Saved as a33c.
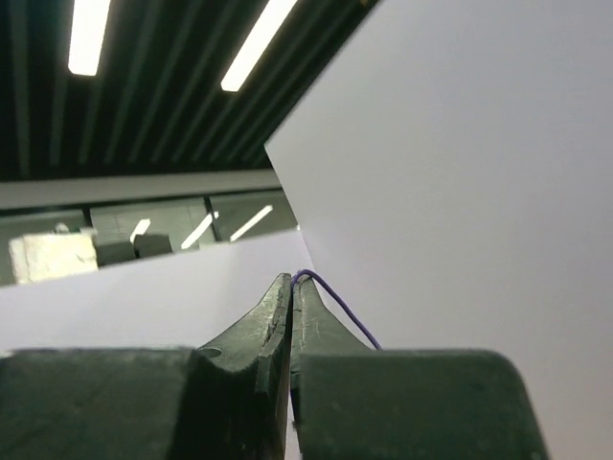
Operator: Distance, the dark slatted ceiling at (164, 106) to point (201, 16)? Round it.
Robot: They're about 4 ft apart.
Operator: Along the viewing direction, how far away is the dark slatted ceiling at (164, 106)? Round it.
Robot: Estimated at 13 ft.
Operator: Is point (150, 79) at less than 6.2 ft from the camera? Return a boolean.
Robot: false
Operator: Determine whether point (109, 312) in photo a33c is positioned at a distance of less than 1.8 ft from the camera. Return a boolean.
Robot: false
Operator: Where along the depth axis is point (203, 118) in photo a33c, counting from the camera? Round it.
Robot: 14 ft from the camera.
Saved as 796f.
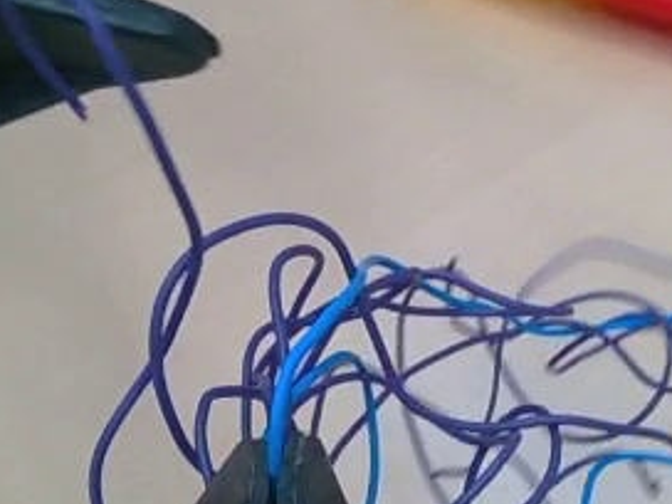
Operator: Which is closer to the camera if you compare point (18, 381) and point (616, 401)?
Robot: Point (616, 401) is closer to the camera.
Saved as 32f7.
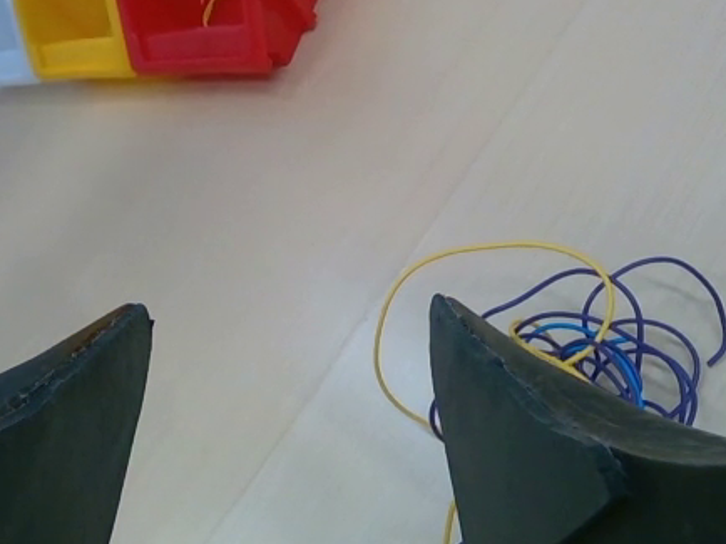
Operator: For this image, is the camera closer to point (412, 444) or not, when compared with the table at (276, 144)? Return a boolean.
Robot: true
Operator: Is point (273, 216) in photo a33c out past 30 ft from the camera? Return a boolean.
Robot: false
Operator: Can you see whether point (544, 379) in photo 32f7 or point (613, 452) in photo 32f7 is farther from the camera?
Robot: Point (544, 379) in photo 32f7 is further away.
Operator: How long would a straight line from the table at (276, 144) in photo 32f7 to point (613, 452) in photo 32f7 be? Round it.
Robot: That's roughly 1 ft.
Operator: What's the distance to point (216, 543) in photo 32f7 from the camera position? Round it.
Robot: 1 ft from the camera.
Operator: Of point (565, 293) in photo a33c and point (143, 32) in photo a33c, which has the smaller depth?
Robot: Point (565, 293) in photo a33c.
